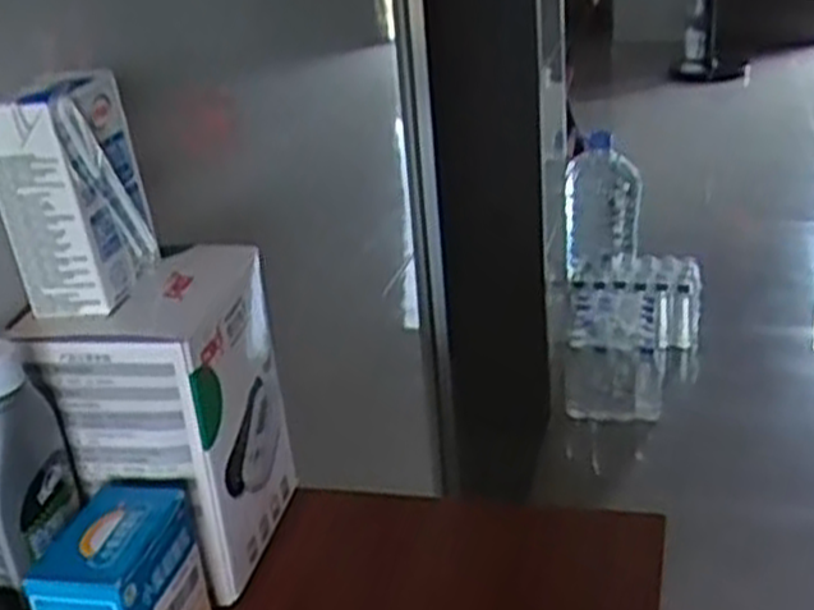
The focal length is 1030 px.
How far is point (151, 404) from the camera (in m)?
0.524
